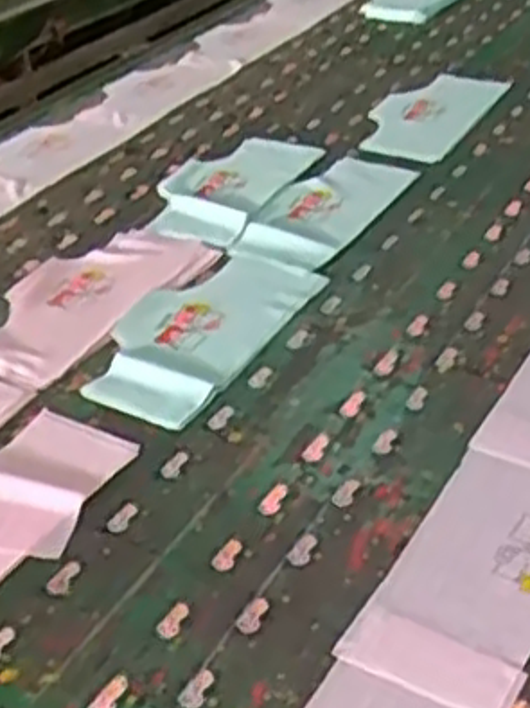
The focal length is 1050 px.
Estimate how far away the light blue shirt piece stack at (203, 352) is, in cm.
111.8
